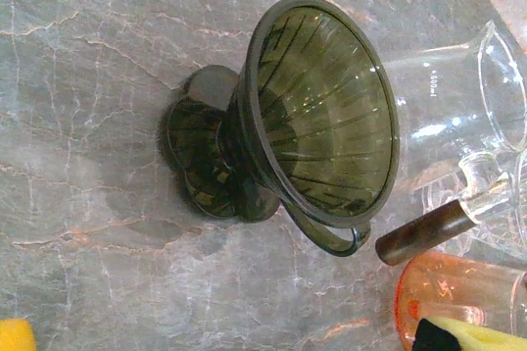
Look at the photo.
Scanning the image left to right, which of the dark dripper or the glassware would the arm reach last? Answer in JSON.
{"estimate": "the glassware"}
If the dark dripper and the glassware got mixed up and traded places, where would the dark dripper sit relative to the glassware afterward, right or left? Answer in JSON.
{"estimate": "right"}
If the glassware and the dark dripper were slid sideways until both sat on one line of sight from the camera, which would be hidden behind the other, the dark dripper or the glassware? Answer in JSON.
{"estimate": "the glassware"}
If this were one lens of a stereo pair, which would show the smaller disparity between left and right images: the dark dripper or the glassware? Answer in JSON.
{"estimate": "the glassware"}
